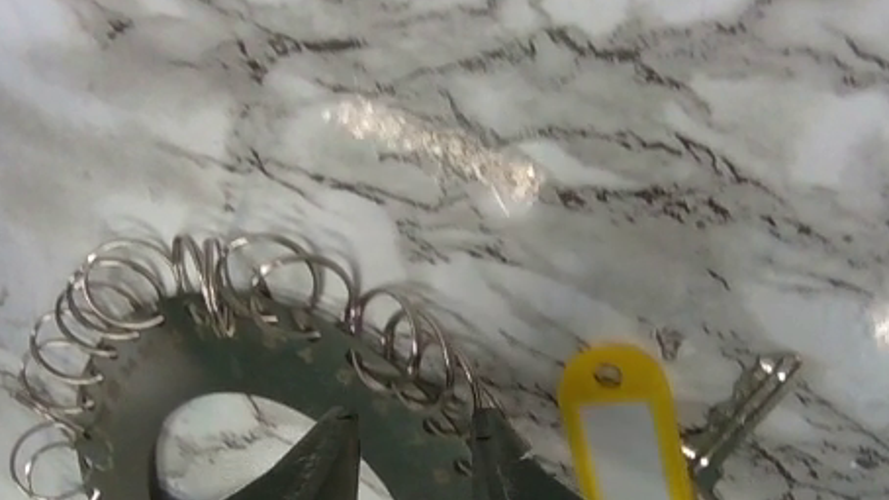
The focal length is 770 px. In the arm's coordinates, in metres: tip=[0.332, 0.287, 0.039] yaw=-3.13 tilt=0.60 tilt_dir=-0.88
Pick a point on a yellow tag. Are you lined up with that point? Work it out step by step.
Yellow tag: pixel (615, 397)
Where the gripper would land if lowered straight down: (453, 378)
Error right in the image ≈ 0.035 m
Error up in the image ≈ 0.003 m
Image right, in the arm's axes = (cos(yaw), sin(yaw)) = (cos(-3.13), sin(-3.13)) = (-1.000, -0.012)
Image up, in the arm's axes = (-sin(yaw), cos(yaw)) = (0.012, -1.000)
Move = error right × image right + error up × image up = 0.035 × (-1.000, -0.012) + 0.003 × (0.012, -1.000) = (-0.035, -0.003) m
Target = tip + move = (0.332, 0.287) + (-0.035, -0.003) = (0.297, 0.284) m
Length of the move = √((-0.035)² + (-0.003)²) = 0.035 m
Lined up (within 0.02 m)? 0.035 ≥ 0.02, so no
